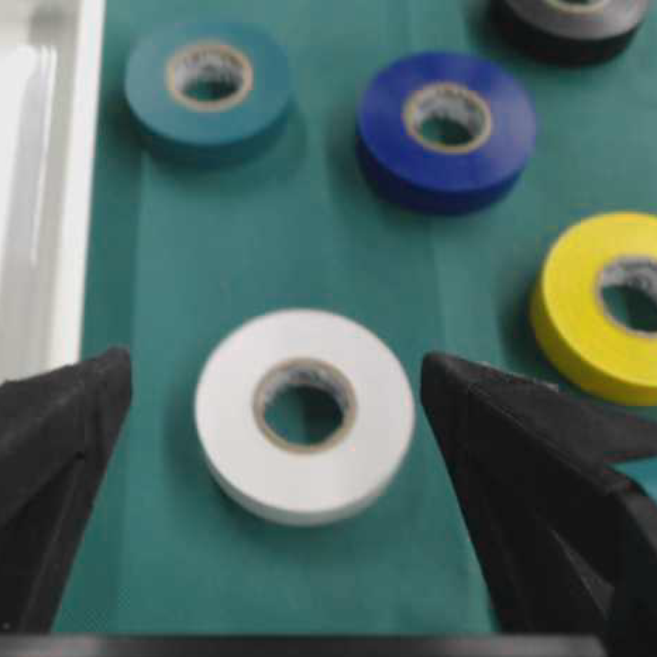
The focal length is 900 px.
In the real world, how wide is the white roll @ (295, 485)?
1) 7 inches
2) 3 inches
3) 5 inches
4) 11 inches
2

Checking: how far is the yellow roll @ (623, 365) from my camera right now?
1) 13 inches
2) 6 inches
1

